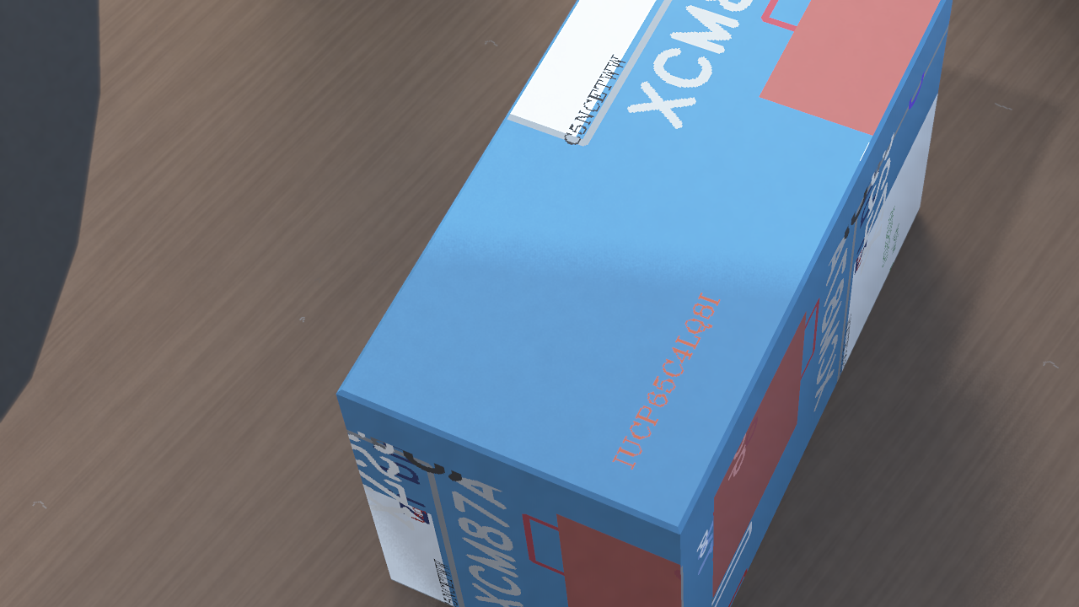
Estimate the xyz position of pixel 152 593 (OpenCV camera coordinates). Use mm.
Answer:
(-79, 59, 420)

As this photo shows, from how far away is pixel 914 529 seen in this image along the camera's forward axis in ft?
1.366

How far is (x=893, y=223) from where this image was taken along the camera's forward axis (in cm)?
43.0

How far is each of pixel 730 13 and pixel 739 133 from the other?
28 mm

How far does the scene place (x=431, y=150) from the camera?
475 millimetres

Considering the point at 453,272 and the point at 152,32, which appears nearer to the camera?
the point at 453,272

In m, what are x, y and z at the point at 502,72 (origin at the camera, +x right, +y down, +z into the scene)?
(-0.009, -0.055, 0.486)

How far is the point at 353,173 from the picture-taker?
473mm

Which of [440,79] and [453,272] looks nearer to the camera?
[453,272]

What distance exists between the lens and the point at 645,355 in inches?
13.87

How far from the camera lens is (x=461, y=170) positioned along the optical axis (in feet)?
1.548

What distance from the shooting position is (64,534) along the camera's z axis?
0.428 m

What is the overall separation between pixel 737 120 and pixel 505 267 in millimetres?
52

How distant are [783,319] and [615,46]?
0.222 ft

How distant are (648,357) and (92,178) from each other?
179 millimetres

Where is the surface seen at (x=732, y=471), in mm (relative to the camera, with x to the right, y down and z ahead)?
(34, 29, 359)

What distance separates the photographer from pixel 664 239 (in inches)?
14.37

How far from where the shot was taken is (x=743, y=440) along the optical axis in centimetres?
35.7

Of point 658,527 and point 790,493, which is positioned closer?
point 658,527

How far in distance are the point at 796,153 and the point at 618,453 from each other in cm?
6.9

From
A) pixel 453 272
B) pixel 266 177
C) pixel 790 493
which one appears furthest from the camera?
pixel 266 177

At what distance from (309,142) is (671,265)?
0.143 meters

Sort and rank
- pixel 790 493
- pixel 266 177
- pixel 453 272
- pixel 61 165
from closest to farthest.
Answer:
pixel 61 165, pixel 453 272, pixel 790 493, pixel 266 177
